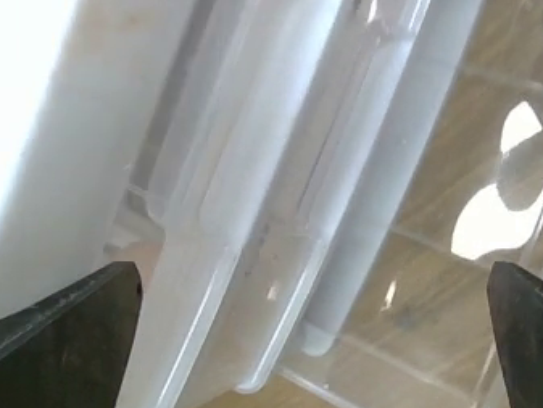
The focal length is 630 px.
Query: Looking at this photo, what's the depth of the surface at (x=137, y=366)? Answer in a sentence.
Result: The surface at (x=137, y=366) lies at roughly 197 millimetres from the camera.
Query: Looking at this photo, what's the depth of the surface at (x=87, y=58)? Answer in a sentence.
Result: The surface at (x=87, y=58) lies at roughly 135 millimetres from the camera.
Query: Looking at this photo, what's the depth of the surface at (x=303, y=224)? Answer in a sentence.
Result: The surface at (x=303, y=224) lies at roughly 244 millimetres from the camera.
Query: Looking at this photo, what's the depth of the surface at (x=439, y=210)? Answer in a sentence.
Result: The surface at (x=439, y=210) lies at roughly 298 millimetres from the camera.
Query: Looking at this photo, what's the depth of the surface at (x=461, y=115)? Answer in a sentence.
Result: The surface at (x=461, y=115) lies at roughly 293 millimetres from the camera.
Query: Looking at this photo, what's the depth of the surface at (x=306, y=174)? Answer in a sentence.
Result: The surface at (x=306, y=174) lies at roughly 232 millimetres from the camera.
